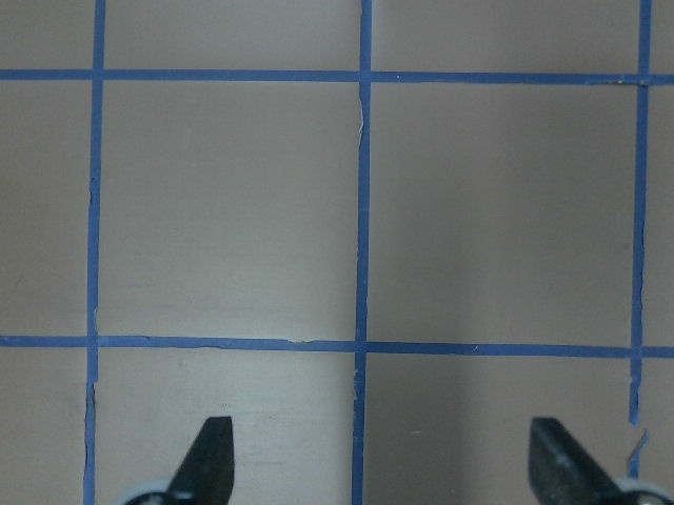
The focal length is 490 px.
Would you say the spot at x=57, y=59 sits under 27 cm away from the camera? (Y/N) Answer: N
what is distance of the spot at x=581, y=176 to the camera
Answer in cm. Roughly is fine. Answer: approx. 42 cm
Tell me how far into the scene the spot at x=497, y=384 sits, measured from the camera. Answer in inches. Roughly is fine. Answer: approx. 17 in
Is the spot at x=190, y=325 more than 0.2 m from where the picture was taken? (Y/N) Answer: Y
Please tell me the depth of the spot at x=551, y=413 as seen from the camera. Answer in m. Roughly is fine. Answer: approx. 0.42 m
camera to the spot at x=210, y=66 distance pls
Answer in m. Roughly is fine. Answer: approx. 0.43 m
